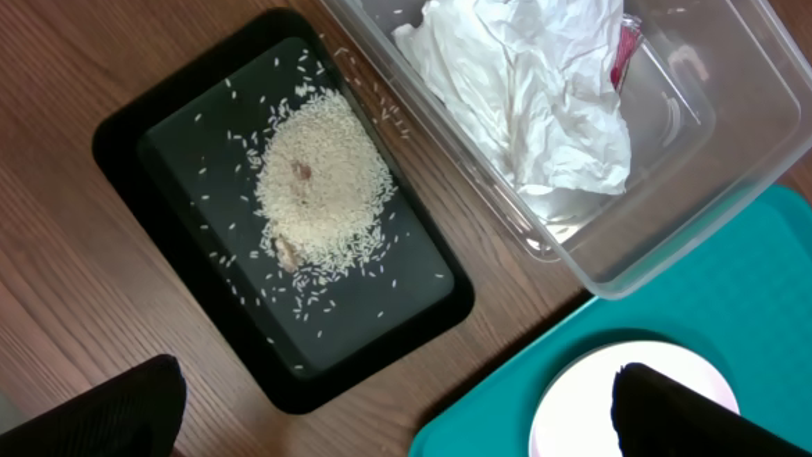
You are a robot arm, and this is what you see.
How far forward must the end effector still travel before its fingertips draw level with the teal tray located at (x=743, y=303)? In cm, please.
25.7
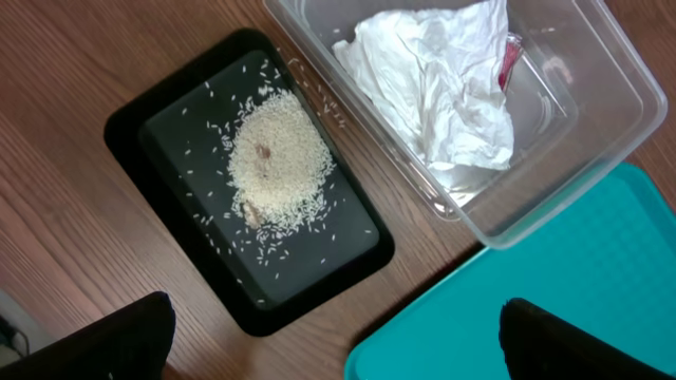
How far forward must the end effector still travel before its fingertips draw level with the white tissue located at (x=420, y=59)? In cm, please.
27.3
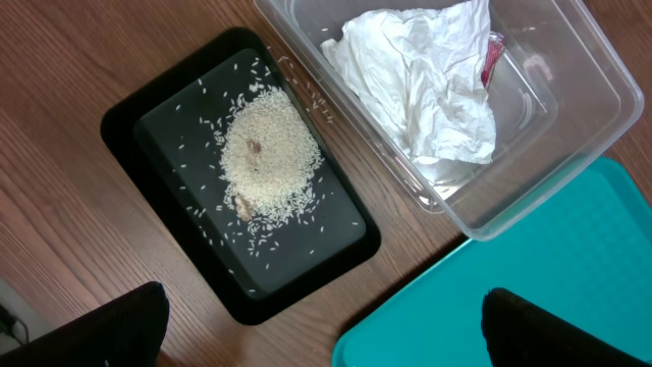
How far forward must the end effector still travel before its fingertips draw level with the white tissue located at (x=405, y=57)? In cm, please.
27.4
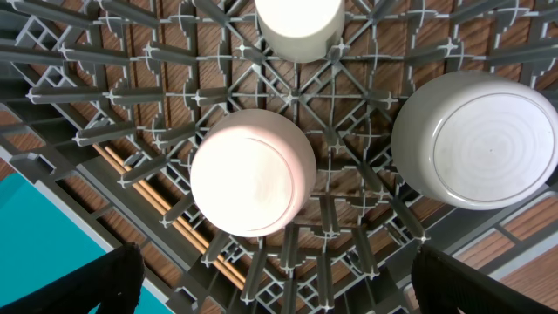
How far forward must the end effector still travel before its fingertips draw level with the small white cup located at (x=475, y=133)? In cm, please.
12.2
